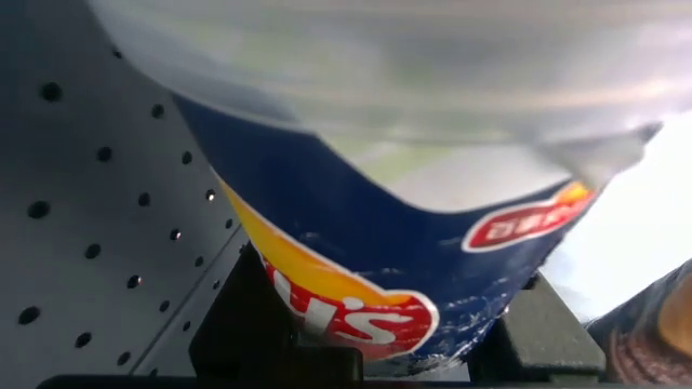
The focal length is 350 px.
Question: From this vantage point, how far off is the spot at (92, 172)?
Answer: 0.110 metres

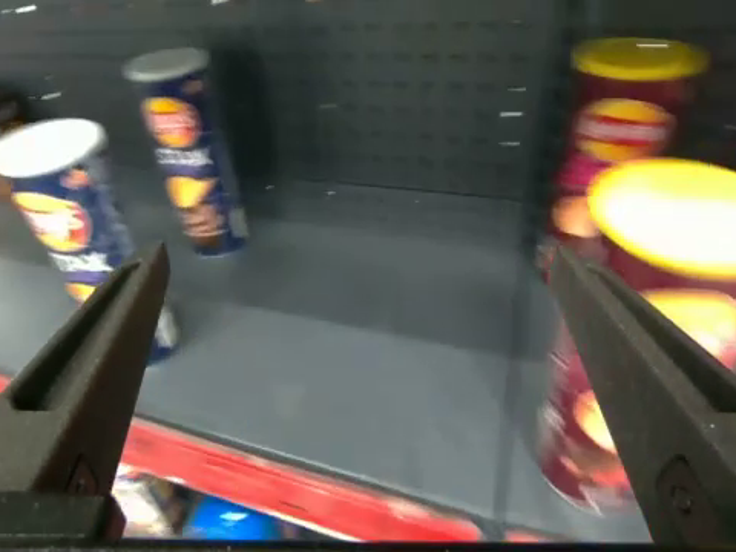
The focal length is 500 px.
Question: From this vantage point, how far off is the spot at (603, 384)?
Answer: 0.106 metres

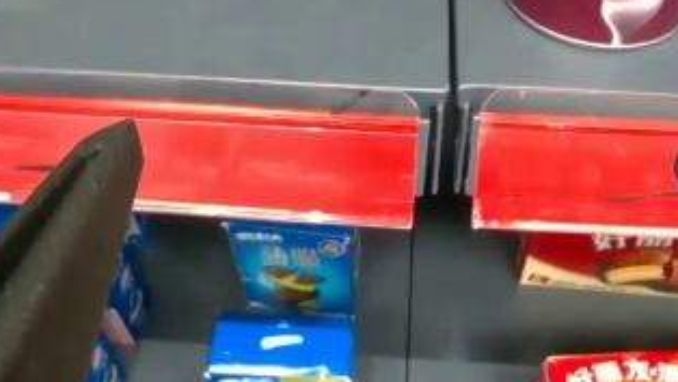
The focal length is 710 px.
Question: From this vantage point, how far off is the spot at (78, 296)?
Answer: 0.099 metres

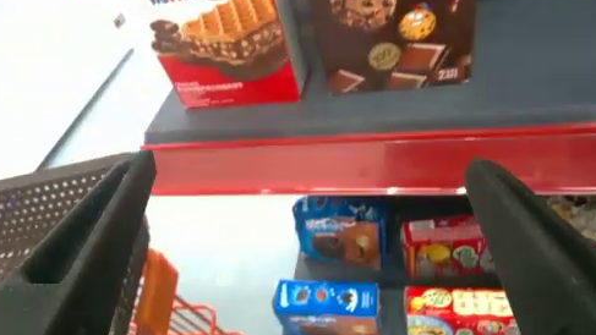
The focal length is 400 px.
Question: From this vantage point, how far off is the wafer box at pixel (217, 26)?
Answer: 0.259 metres

